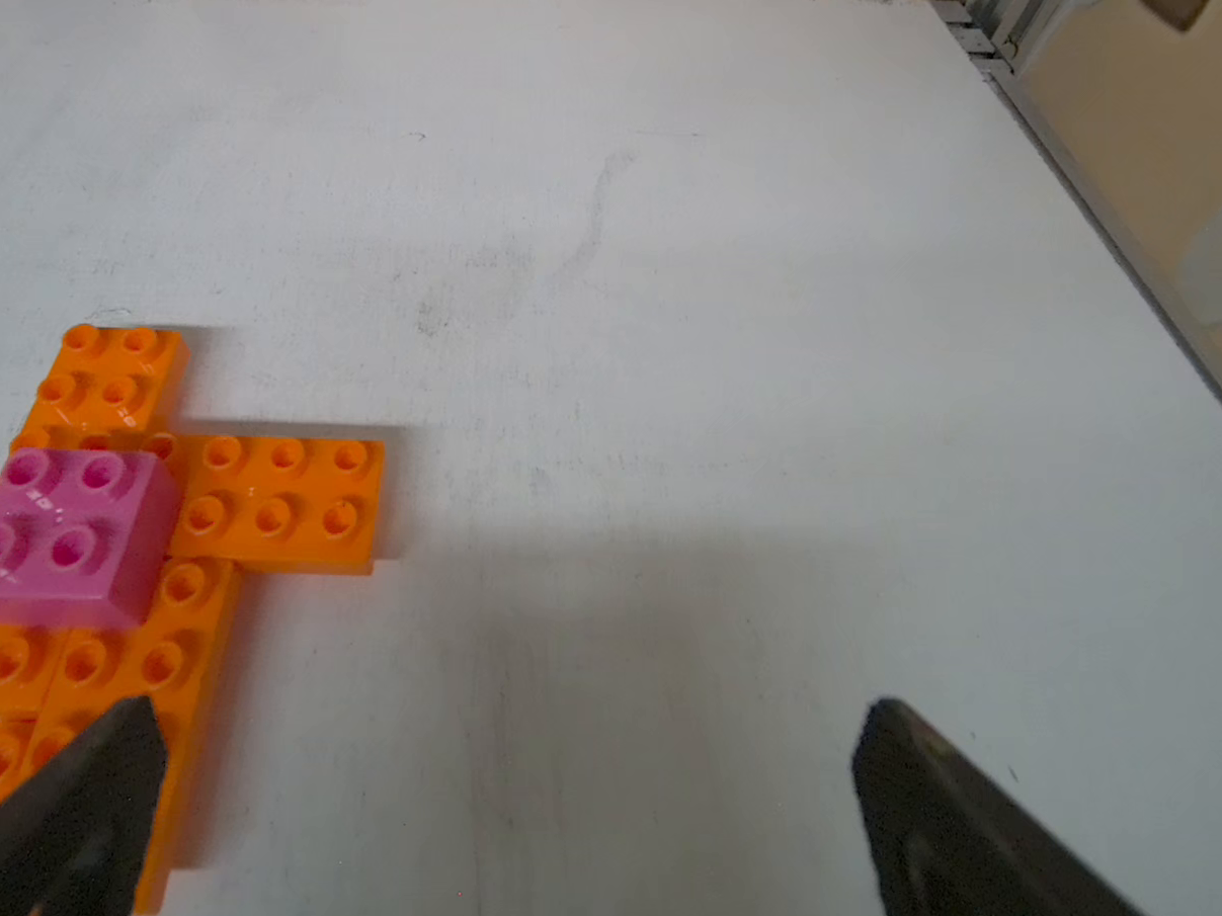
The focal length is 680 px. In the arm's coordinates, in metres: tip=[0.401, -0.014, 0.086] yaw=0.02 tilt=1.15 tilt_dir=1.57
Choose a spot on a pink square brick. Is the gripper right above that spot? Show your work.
Pink square brick: at (74, 530)
Where the gripper would land: (499, 825)
Offset right in the image ≈ -0.098 m
Offset up in the image ≈ 0.048 m
Image right, in the arm's axes = (cos(yaw), sin(yaw)) = (cos(0.02), sin(0.02)) = (1.000, 0.020)
Image up, in the arm's axes = (-sin(yaw), cos(yaw)) = (-0.020, 1.000)
Move = offset right × image right + offset up × image up = -0.098 × (1.000, 0.020) + 0.048 × (-0.020, 1.000) = (-0.099, 0.046) m
Goal = tip + move = (0.401, -0.014) + (-0.099, 0.046) = (0.302, 0.032) m
Distance to move = √((-0.099)² + 0.046²) = 0.109 m
Lined up (within 0.02 m)? 0.109 ≥ 0.02, so no
